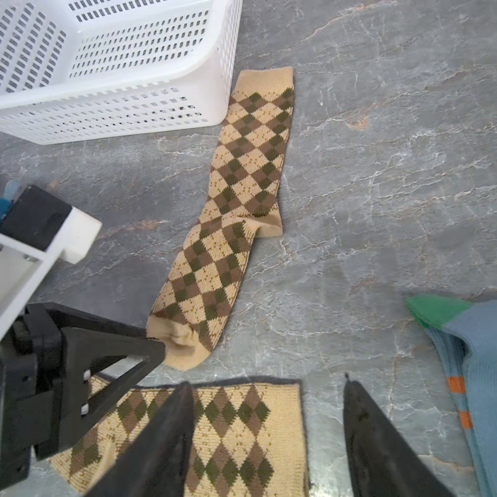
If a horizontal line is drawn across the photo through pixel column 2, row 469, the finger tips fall above it.
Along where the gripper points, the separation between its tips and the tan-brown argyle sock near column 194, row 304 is 14.2 cm.
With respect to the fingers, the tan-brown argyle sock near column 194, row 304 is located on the left.
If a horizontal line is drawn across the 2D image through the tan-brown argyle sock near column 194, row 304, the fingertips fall below it.
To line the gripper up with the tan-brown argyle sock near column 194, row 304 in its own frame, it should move 6.8 cm left and 7.4 cm down.
